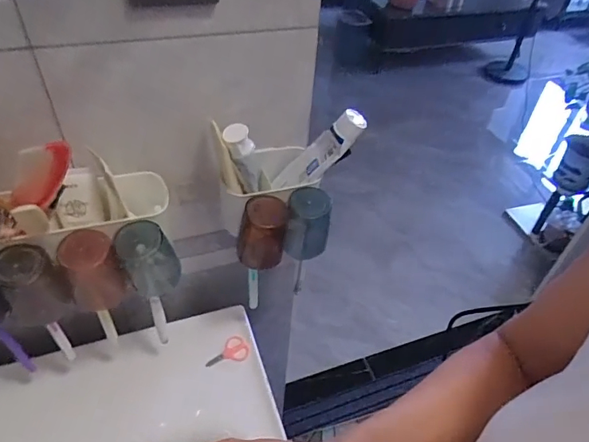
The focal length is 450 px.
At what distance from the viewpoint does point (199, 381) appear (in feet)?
2.269

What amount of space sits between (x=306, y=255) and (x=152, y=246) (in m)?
0.192

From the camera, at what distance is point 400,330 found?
5.516 feet

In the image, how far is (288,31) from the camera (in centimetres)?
52.3

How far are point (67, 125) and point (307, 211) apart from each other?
28.6 centimetres

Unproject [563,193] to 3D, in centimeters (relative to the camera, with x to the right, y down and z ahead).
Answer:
(110.9, -11.3, 183.2)

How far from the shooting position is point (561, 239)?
194.8 centimetres

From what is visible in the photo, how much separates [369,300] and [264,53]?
1.370m

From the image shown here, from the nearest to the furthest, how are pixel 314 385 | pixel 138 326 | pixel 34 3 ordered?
pixel 34 3, pixel 138 326, pixel 314 385

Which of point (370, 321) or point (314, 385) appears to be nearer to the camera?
point (314, 385)

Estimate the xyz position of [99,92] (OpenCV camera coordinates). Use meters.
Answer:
(-0.210, -0.138, 0.495)

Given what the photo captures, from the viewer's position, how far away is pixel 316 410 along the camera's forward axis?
4.557 feet

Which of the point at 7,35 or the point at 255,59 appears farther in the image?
the point at 255,59

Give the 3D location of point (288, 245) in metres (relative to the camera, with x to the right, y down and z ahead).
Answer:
(-0.007, 0.031, 0.576)

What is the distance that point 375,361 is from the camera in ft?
5.091

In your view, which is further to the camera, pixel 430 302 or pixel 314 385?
pixel 430 302

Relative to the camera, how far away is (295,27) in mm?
522

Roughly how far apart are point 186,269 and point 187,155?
0.712ft

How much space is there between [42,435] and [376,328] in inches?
49.42

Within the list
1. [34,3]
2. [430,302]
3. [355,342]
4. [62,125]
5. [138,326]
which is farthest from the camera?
[430,302]

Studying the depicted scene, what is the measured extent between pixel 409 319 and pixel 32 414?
137.0 centimetres

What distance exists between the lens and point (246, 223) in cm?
54.2

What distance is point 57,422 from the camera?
628 mm
